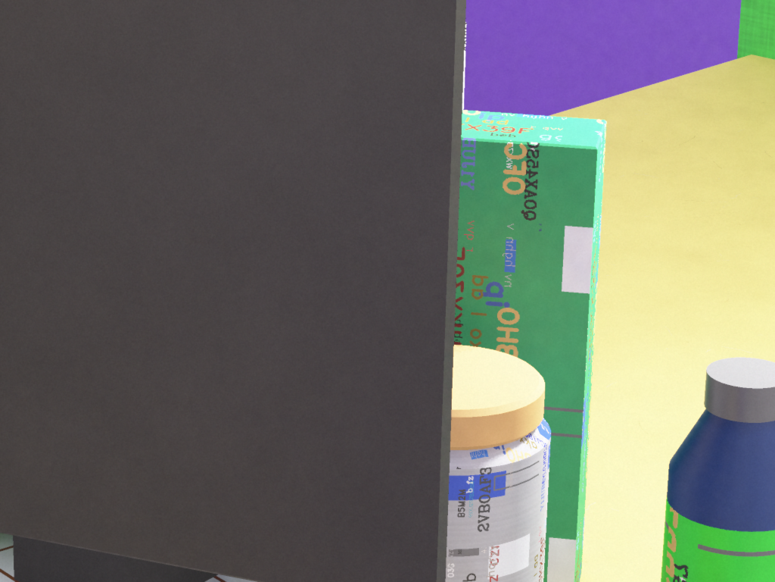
Depth of point (690, 513) from the viewer (centimeters)? No need to be exact. Return JSON.
Answer:
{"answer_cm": 91}
Point (320, 354) and point (670, 140): which is further from the camera? Return JSON.
Answer:
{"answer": "point (670, 140)"}
Point (605, 92) is how far from the camera (centimeters)? No need to be exact. Return JSON.
Answer:
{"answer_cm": 435}
I'd like the distance from the camera to point (459, 567). Answer in centimeters. No need to be exact. Return JSON.
Answer:
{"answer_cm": 89}
How far off is point (520, 436) from whoever took this picture (centimeters)? No need to be exact. Return JSON.
Answer:
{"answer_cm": 89}
Point (699, 26) is how far from the camera (centimeters)? No need to be exact. Return JSON.
Answer:
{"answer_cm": 482}
what's the real distance point (699, 26) to point (690, 513)
Answer in centimeters. No need to be exact. Return JSON.
Answer:
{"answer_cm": 398}
